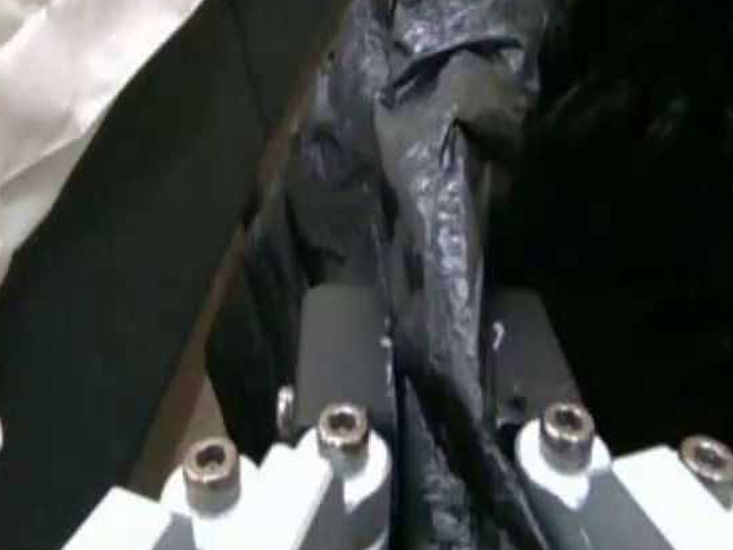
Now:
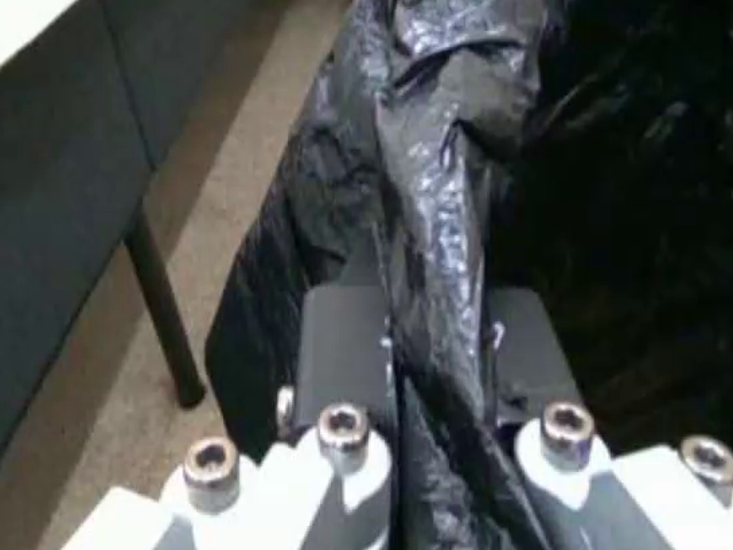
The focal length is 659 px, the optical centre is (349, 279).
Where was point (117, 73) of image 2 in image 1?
[237, 47]
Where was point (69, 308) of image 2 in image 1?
[200, 282]
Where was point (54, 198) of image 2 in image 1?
[188, 175]
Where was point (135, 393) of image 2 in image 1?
hidden
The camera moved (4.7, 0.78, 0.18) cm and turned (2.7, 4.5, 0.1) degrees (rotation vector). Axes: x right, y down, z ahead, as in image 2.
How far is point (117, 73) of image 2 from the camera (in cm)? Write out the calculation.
Match in image 1: (237, 47)
Lens distortion: small, but non-square pixels can throw off triangulation
Depth ≈ 45.9 cm
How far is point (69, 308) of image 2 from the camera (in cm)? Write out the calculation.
Match in image 1: (200, 282)
Lens distortion: small
Without the rotation = (200, 282) rotated by (-2.7, -4.5, -0.1) degrees = (144, 314)
Shift in x = 144 − 69 = 75 px
Pixels from centre = 144 − 349 = -205 px
Depth = (focal length × move right − pixels from centre × move ahead) / shift = (659 × 4.7 − (-205) × 0.18) / 75 = (3097.3 − (-36.9)) / 75 = 3134.2 / 75 = 41.8 cm
